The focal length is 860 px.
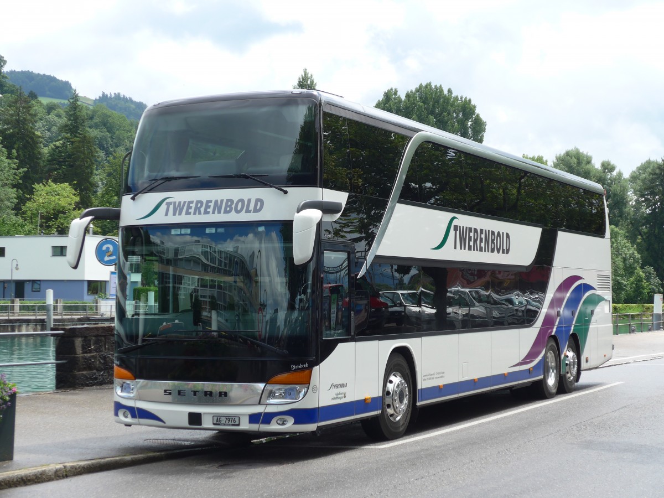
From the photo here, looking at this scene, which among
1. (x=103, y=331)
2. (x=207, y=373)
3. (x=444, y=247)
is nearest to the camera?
(x=207, y=373)

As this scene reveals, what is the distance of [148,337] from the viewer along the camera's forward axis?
9.88 metres

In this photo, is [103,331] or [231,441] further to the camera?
[103,331]

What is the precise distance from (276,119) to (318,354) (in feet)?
8.99

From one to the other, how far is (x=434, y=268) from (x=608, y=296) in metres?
9.12

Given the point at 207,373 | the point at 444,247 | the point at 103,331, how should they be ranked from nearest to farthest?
1. the point at 207,373
2. the point at 444,247
3. the point at 103,331

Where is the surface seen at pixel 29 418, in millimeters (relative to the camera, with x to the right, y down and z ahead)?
(-4291, 2394, 12125)

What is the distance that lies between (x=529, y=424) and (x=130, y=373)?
20.0ft

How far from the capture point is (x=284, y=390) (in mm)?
9430

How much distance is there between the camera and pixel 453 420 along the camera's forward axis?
13.7 m

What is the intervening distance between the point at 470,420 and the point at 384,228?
13.4 ft

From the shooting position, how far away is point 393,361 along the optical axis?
11352mm

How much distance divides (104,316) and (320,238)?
60.2 m

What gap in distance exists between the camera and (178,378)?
9.70 meters

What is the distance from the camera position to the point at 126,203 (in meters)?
10.3

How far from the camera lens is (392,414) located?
11336mm

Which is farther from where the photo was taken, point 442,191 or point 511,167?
point 511,167

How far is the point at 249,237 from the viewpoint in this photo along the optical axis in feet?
31.5

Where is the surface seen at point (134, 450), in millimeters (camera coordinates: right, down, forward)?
(-2318, 2357, 10031)

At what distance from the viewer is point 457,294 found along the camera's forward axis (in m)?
13.1

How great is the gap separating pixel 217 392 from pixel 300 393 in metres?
0.92

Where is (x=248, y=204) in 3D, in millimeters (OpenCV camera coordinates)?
(-946, -503, 9664)

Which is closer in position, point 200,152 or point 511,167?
point 200,152
